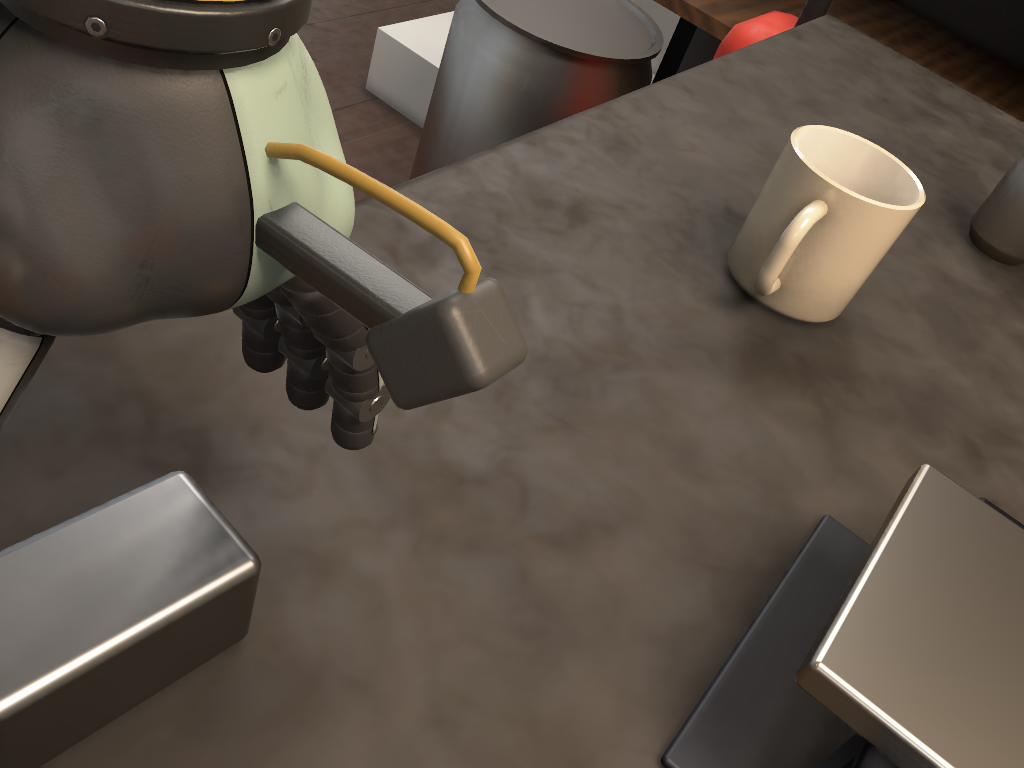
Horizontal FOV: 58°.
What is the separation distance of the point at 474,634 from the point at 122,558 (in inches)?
5.46

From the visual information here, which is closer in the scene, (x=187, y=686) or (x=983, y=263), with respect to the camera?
(x=187, y=686)

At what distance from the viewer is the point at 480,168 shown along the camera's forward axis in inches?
24.22

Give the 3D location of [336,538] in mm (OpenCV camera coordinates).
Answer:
(-72, 63, 375)

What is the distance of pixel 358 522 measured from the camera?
0.384 m

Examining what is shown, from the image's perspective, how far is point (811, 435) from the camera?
0.518 metres

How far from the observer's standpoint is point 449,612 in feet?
1.203

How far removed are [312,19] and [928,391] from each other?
2568 millimetres

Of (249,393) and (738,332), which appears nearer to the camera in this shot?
(249,393)

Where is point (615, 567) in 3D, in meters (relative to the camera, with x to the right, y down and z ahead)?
(0.046, 0.082, 0.408)

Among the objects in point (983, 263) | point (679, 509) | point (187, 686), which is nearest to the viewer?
point (187, 686)

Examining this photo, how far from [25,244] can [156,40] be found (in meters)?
0.045

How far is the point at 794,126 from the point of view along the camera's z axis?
83.1 cm

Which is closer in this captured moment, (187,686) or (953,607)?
(187,686)

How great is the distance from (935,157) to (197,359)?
2.453ft

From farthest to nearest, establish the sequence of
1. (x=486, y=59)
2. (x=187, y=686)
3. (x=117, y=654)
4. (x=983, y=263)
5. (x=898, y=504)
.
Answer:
(x=486, y=59) → (x=983, y=263) → (x=898, y=504) → (x=187, y=686) → (x=117, y=654)

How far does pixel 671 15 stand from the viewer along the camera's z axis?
287.3 cm

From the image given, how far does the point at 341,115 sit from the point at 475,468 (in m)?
2.158

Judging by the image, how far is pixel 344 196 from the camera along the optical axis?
21.2 cm

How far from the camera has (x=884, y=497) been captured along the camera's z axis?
498mm

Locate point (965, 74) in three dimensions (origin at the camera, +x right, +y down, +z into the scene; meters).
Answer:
(1.020, -0.696, 2.063)

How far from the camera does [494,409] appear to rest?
45.6 cm

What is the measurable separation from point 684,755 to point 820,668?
7.6cm
